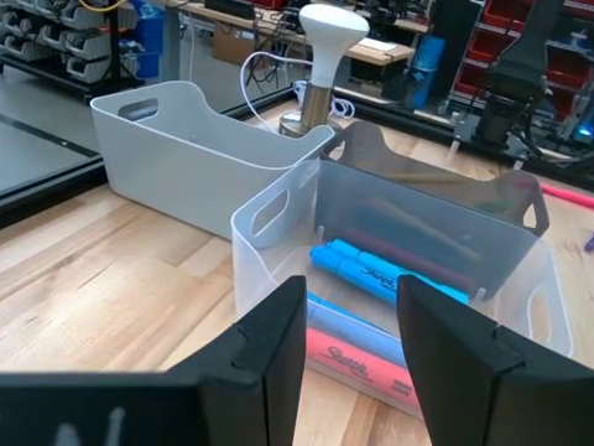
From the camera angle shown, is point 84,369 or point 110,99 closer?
point 84,369

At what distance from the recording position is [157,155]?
0.333 m

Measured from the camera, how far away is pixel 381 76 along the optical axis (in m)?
2.327

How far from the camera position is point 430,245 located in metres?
0.327

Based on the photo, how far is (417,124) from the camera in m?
0.722

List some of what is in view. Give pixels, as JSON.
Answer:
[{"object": "clear bin", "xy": [279, 217]}]

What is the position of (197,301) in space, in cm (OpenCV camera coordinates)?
(-6.9, 5.5, 28.5)

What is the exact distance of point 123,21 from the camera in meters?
3.064

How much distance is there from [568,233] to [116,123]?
0.524 metres

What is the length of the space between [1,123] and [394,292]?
288.4 centimetres

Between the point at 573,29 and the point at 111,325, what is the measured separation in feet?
15.193

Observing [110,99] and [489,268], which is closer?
[489,268]

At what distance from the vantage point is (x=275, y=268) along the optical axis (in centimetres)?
32.9

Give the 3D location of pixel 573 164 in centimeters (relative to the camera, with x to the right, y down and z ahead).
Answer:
(45.7, -9.7, 63.2)

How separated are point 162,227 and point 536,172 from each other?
609mm

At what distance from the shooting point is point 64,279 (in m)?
0.284

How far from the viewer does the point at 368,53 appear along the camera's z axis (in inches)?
78.12

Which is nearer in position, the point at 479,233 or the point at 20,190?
the point at 479,233
